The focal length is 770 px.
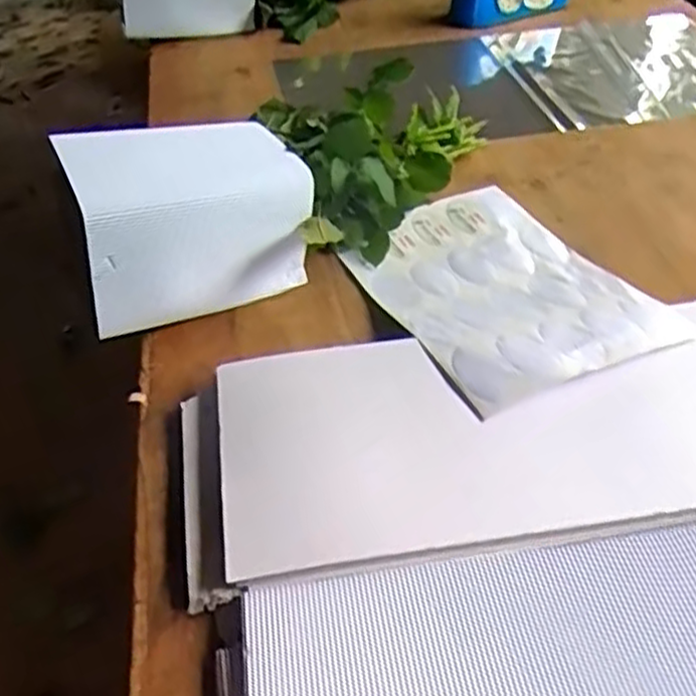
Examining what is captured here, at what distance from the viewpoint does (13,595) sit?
1299 mm

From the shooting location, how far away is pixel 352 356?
648 millimetres

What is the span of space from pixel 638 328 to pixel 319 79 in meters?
0.73

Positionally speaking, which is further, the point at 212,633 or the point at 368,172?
the point at 368,172

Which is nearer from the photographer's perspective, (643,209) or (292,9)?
(643,209)

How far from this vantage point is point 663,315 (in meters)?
0.67

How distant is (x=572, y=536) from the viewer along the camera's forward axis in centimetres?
52.1

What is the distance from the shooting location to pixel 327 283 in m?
0.76

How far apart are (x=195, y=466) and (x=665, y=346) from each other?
39.5 centimetres

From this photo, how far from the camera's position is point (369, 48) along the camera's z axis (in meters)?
1.14

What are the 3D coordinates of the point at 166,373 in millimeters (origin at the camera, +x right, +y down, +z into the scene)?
(-164, 23, 692)

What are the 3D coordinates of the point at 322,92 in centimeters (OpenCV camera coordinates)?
(-4.1, -40.9, 121.2)

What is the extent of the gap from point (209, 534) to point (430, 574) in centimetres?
16.0

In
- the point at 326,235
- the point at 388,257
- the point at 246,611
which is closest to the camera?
the point at 246,611

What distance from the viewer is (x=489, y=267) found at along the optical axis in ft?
2.50

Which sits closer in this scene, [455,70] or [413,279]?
[413,279]

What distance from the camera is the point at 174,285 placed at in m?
0.69

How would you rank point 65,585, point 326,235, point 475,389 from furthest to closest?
1. point 65,585
2. point 326,235
3. point 475,389

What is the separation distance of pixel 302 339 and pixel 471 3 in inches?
28.02

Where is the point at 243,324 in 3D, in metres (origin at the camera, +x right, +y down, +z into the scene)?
(-0.098, -0.022, 0.719)

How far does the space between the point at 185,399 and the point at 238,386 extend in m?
0.05

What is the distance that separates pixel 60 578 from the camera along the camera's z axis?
54.88 inches

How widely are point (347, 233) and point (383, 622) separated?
0.40 meters
